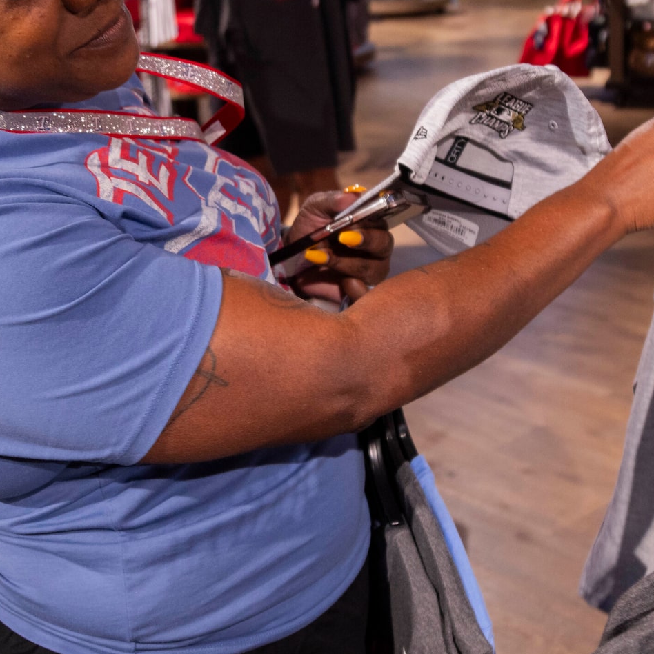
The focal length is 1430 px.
distance camera the spot at pixel (x=141, y=578) -> about 41.3 in
If you measured straight from the gray baseball cap at (x=499, y=150) to the silver glitter lanyard at (x=92, y=118) with a ruler, what would you get? -> about 13.2 in
depth check: the spot at pixel (x=194, y=305) beyond the gray baseball cap at (x=499, y=150)? Write 1 for yes and 0 for no. -> 0
Work out how far the silver glitter lanyard is from the camera's viewpoint. -> about 41.0 in
